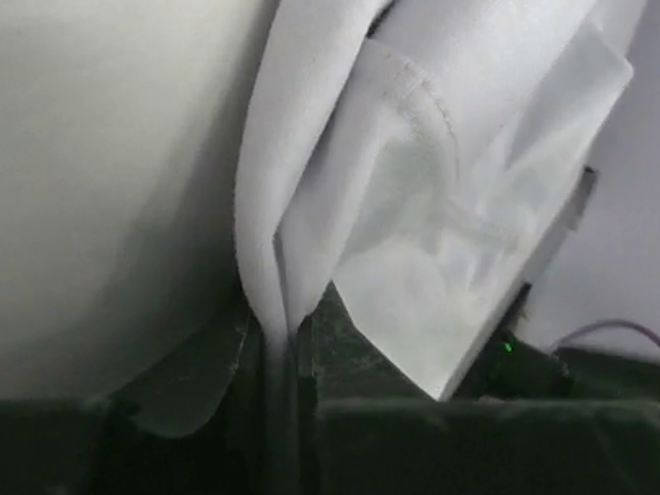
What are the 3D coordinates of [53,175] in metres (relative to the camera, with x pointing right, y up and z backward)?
(-0.037, 0.010, -0.084)

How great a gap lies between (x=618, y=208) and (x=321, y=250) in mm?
775

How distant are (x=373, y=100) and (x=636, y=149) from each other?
729 mm

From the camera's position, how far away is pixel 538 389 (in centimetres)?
59.0

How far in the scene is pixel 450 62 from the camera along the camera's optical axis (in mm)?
120

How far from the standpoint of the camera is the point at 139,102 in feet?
0.299

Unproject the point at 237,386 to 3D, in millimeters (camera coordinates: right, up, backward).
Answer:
(-12, -18, -84)

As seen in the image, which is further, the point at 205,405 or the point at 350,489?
the point at 205,405

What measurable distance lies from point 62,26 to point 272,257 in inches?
2.22

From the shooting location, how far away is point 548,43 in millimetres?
131

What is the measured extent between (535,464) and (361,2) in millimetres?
95

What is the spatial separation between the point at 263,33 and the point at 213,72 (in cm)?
1.3

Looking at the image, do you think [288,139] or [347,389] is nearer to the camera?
[347,389]

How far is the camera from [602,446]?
0.033 meters

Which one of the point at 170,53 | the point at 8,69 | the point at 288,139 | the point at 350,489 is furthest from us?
the point at 288,139

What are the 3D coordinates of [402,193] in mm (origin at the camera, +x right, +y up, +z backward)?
(16, 12, -143)

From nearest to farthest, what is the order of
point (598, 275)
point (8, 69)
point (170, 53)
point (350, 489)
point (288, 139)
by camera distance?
point (350, 489), point (8, 69), point (170, 53), point (288, 139), point (598, 275)

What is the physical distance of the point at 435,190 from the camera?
0.474 ft

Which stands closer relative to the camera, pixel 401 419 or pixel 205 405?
pixel 401 419

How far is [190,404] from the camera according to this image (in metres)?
0.075

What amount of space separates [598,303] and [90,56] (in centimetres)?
90.7

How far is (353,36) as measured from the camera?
0.113m

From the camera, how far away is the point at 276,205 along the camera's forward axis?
116 millimetres
